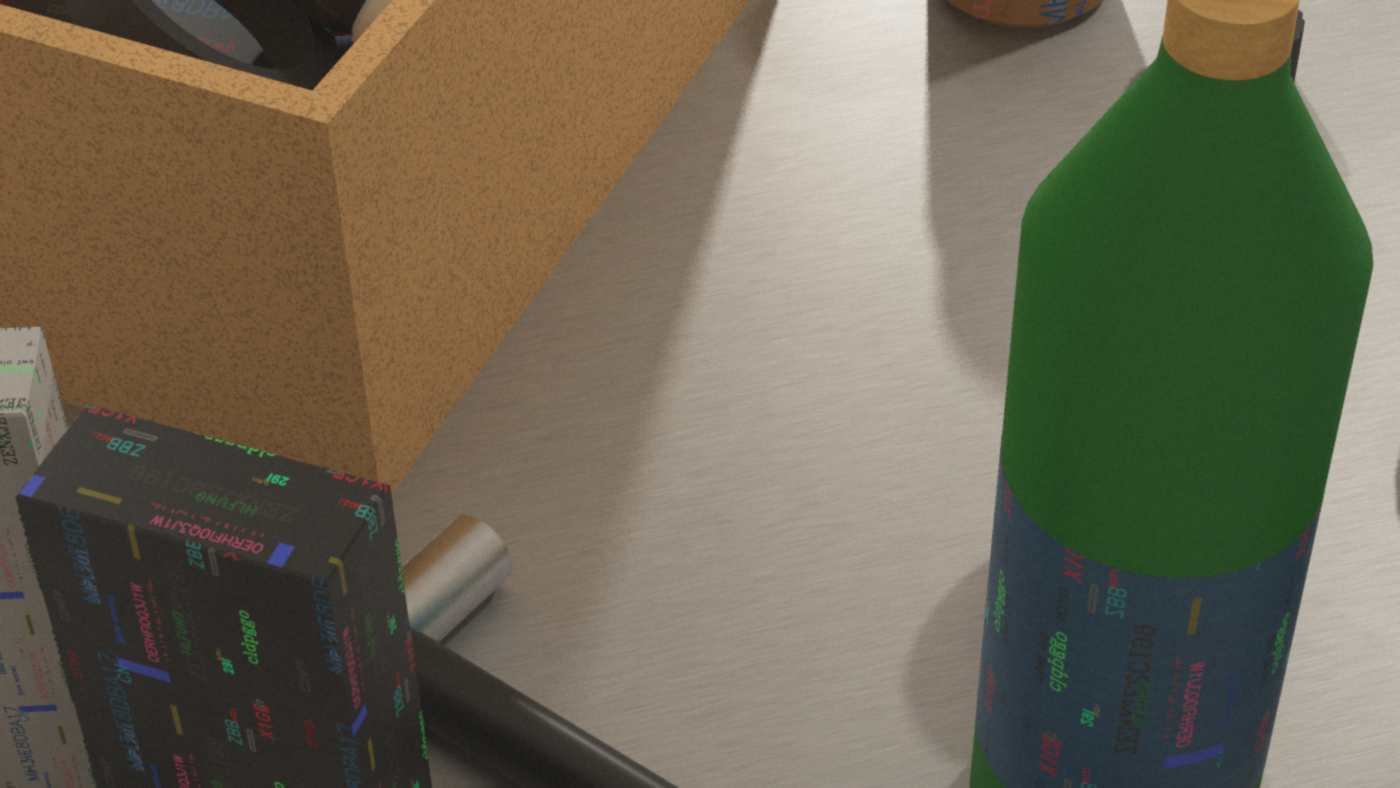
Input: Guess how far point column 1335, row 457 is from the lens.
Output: 0.935 m
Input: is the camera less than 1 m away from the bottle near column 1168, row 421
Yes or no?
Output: Yes
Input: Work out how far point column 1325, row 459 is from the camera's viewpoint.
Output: 0.686 m
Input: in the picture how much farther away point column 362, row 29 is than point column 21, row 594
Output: 0.143 m
